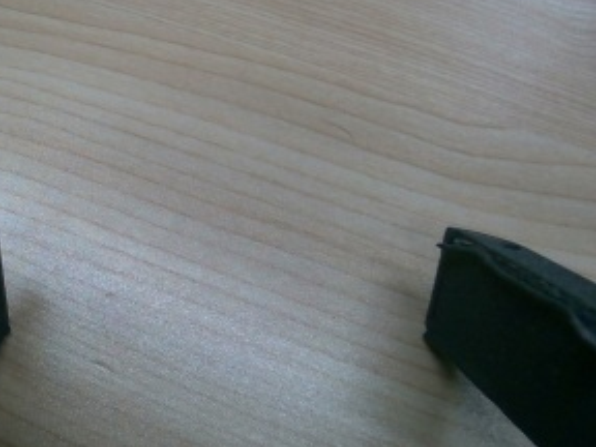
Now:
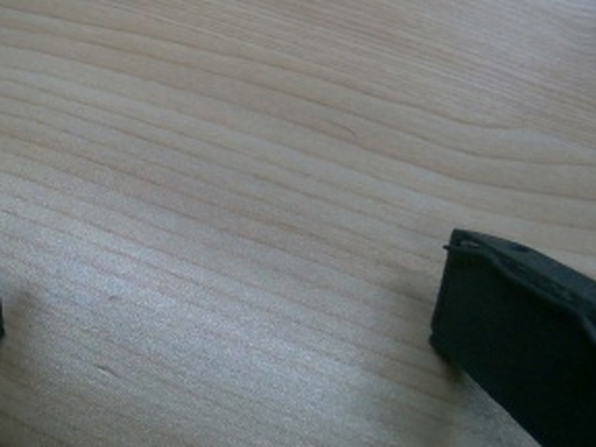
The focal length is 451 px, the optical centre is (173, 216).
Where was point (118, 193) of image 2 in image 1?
[116, 191]
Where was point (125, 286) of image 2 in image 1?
[122, 283]
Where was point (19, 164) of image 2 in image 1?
[18, 162]
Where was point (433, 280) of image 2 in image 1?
[427, 278]
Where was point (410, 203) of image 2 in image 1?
[405, 202]
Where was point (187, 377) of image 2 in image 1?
[183, 373]
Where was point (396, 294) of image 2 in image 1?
[390, 292]
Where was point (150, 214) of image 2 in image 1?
[147, 212]
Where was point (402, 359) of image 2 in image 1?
[396, 355]
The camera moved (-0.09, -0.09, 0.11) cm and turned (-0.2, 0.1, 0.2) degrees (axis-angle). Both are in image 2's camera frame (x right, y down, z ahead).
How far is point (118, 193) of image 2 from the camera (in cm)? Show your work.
Same point in image 1: (116, 191)
Lens distortion: small
Corrected for the turn = (116, 191) rotated by (0.2, -0.1, -0.2) degrees = (115, 190)
Parallax in x = 115 - 118 = -3 px, too small to triangulate
Estimated depth ≈ 11.0 cm
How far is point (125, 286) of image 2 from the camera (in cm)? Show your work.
Same point in image 1: (122, 283)
Lens distortion: small
Corrected for the turn = (122, 283) rotated by (0.2, -0.1, -0.2) degrees = (121, 282)
Parallax in x = 121 - 125 = -4 px, too small to triangulate
Estimated depth ≈ 10.0 cm
